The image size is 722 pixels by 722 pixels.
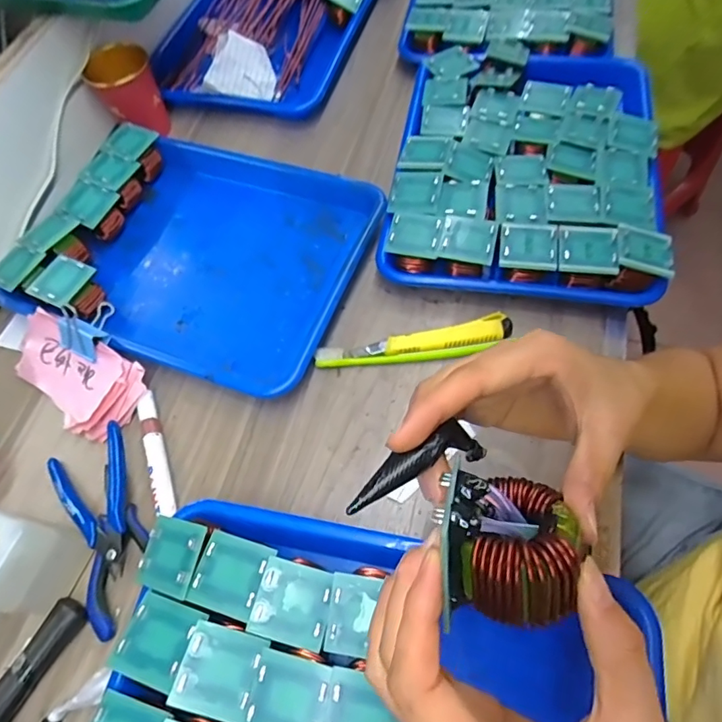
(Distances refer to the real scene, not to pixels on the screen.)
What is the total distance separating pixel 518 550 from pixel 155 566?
0.263 m

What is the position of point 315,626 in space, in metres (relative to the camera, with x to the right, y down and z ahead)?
(-0.028, 0.161, 0.302)

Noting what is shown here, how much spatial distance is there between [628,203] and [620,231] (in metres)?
0.036

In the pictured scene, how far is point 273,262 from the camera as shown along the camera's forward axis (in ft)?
1.659

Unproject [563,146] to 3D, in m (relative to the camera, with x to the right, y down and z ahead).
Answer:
(0.193, -0.204, 0.472)

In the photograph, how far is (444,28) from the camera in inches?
24.28

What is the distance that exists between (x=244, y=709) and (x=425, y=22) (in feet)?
2.367

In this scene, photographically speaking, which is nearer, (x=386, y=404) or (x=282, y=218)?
(x=386, y=404)

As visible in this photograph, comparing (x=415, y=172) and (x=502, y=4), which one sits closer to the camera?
(x=415, y=172)

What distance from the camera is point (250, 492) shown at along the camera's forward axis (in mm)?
387

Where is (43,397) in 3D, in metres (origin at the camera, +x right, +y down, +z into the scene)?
(-0.289, 0.034, 0.455)

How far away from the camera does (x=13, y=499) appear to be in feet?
1.377

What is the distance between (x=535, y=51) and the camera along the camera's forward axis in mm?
571

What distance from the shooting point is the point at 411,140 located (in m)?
0.497

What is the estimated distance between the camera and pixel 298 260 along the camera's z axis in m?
0.500

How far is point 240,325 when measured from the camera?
46.6 centimetres

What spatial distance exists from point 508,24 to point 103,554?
2.286 feet

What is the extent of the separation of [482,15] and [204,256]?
45.8cm

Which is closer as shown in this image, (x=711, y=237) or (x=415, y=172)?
(x=415, y=172)

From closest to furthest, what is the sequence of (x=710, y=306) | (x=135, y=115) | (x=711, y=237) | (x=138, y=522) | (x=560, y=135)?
(x=138, y=522) < (x=560, y=135) < (x=135, y=115) < (x=711, y=237) < (x=710, y=306)

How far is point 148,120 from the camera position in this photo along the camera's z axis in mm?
590

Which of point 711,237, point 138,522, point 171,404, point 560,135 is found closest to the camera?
point 138,522

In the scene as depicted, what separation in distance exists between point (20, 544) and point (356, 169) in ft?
1.889
